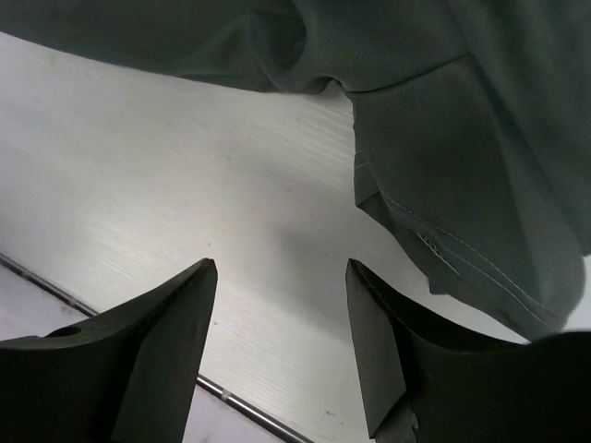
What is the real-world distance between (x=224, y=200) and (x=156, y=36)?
0.300ft

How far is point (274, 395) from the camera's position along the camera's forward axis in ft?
0.924

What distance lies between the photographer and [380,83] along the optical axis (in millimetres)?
146

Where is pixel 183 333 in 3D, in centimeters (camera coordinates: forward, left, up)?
(10.6, 3.3, -3.1)

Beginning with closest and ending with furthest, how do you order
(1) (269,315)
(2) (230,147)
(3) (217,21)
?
(3) (217,21), (2) (230,147), (1) (269,315)

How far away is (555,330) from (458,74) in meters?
0.121

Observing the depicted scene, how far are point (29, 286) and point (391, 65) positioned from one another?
36.5 centimetres

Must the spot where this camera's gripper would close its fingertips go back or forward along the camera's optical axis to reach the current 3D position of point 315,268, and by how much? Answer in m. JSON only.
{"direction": "forward", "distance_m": 0.064}

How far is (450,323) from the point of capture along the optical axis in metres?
0.085

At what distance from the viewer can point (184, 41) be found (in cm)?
17.6

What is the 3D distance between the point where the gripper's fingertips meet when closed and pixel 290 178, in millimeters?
61

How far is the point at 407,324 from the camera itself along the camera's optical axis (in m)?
0.082

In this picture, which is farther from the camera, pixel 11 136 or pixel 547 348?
pixel 11 136

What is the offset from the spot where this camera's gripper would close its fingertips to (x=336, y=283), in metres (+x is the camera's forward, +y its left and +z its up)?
(0.064, -0.030, -0.017)

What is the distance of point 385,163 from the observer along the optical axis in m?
0.157

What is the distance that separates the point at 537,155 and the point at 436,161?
4.0 cm

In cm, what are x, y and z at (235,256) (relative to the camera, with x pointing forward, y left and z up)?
(23.1, 3.9, -1.8)

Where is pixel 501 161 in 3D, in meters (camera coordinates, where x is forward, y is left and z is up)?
(0.146, -0.084, 0.027)

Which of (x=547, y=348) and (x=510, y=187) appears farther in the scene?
(x=510, y=187)

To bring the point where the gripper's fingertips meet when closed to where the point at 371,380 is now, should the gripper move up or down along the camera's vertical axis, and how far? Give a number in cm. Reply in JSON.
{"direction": "down", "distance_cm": 2.7}

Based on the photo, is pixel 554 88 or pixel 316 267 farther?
pixel 316 267

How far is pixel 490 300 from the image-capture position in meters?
0.164

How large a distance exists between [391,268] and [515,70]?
106mm

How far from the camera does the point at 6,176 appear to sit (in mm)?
275

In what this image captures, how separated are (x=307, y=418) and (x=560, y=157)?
9.64 inches

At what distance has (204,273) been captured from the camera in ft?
0.422

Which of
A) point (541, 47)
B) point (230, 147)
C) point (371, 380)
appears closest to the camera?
point (371, 380)
